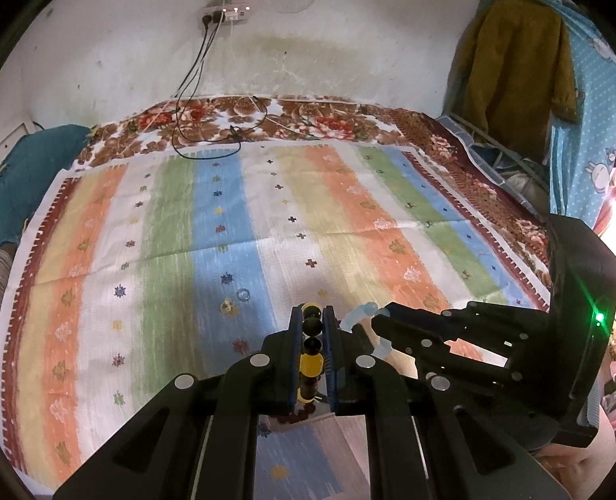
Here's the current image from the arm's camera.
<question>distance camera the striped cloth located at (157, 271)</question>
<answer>The camera is separated from the striped cloth located at (157, 271) by 34.7 cm.</answer>
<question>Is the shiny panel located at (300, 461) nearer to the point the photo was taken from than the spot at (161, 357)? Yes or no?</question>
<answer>yes</answer>
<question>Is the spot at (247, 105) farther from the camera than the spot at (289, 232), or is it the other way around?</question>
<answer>Depth comparison of the spot at (247, 105) and the spot at (289, 232): the farther is the spot at (247, 105).</answer>
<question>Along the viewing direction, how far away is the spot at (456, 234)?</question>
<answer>The distance between the lens and the spot at (456, 234) is 55.2 cm.</answer>
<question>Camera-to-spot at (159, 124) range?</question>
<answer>The camera's distance to the spot at (159, 124) comes out to 67.2 cm.</answer>
